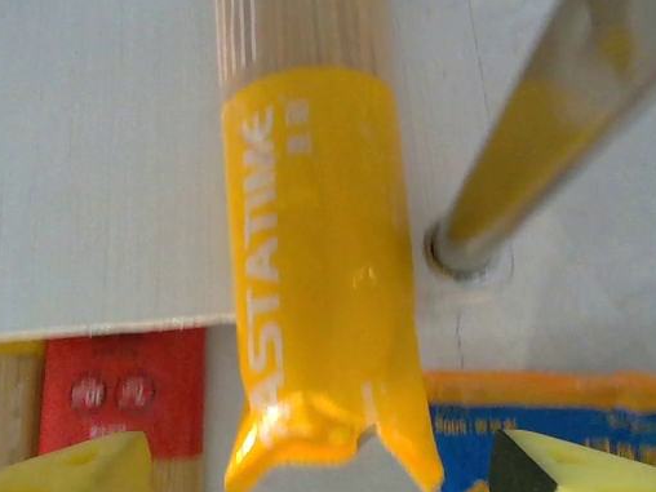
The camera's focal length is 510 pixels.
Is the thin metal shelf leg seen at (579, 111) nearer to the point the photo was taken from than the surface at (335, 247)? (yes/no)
yes

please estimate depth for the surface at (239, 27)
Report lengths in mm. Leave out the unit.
223

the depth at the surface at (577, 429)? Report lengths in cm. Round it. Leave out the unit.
21

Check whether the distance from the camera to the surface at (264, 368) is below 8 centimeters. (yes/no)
no

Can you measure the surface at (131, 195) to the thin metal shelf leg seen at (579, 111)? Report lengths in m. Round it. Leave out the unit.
0.20

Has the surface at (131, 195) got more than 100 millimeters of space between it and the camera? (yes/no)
yes

